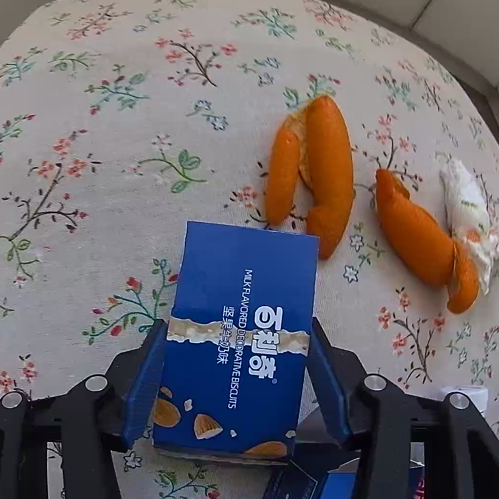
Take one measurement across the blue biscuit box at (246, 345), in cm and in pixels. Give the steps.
Actual size ≈ 5.3 cm
Edge pixels: (168, 334), (306, 354)
Size in pixels = √((306 - 168)² + (354 - 334)²) = 139 px
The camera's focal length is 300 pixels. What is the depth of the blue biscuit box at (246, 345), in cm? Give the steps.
Distance = focal length · actual size / size in pixels = 300 · 5.3 / 139 = 11.4 cm
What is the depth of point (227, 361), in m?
0.105
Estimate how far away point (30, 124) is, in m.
0.139
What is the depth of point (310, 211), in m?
0.144
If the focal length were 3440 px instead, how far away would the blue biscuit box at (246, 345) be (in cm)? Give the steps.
Distance = focal length · actual size / size in pixels = 3440 · 5.3 / 139 = 131.2 cm
